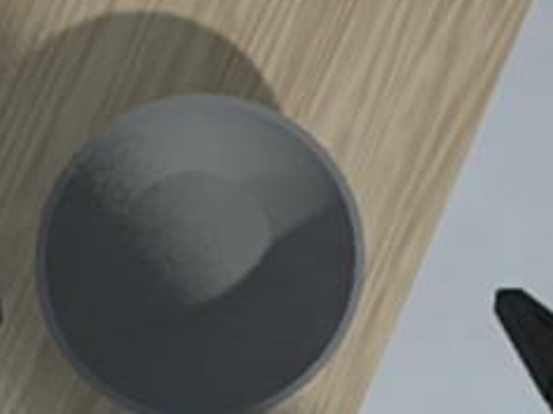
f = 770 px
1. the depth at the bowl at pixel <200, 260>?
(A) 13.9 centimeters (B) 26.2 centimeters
B
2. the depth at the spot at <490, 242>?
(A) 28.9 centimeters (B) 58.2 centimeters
A
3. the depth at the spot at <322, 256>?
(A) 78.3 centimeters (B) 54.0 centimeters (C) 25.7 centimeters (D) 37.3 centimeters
C
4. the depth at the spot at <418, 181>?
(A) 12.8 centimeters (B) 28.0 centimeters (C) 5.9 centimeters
B
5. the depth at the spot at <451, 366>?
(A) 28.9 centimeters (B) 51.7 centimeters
A
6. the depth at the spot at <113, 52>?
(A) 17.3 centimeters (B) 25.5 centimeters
B
